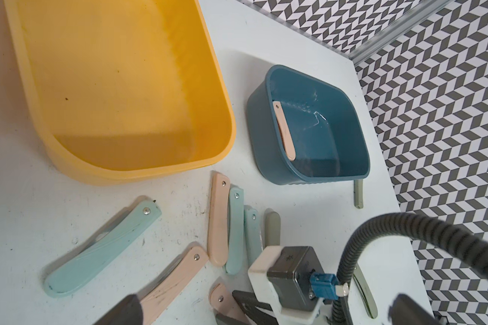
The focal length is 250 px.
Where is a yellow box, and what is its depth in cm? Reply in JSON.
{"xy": [127, 98], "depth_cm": 26.7}
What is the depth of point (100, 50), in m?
0.263
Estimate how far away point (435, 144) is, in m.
0.663
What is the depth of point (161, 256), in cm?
24.9
